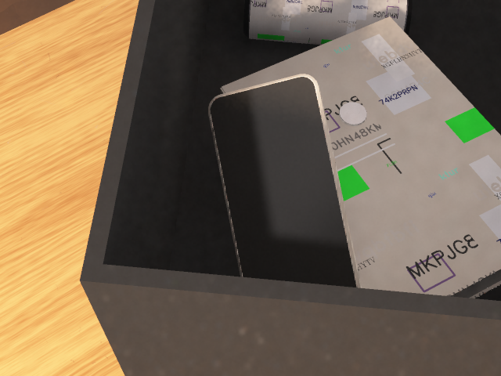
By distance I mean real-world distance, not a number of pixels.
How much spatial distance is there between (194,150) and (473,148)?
0.215 metres

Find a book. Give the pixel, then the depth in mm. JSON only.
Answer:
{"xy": [407, 164], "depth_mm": 497}

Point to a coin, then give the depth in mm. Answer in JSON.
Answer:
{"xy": [352, 113], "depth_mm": 519}

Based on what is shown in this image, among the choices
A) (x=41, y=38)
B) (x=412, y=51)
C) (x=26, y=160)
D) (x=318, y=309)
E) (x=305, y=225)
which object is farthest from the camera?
(x=41, y=38)

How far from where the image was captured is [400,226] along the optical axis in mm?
470

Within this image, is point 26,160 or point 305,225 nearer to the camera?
point 305,225

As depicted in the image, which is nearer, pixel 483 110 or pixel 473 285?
pixel 473 285

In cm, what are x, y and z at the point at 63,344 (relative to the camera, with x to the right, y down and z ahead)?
(-13.0, 10.8, 52.1)

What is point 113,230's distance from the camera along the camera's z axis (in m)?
0.331

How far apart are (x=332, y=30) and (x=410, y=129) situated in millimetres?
135

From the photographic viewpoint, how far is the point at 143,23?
1.235ft

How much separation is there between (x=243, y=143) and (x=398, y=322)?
0.580ft

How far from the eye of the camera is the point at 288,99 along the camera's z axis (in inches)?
17.84

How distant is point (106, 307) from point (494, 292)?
318mm

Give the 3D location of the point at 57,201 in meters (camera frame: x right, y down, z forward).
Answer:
(-0.147, 0.010, 0.574)

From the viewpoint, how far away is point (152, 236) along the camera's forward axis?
447 mm

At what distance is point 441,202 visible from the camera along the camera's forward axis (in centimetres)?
47.9

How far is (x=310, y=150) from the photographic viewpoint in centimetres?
44.9

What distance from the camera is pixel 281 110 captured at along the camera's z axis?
17.88 inches
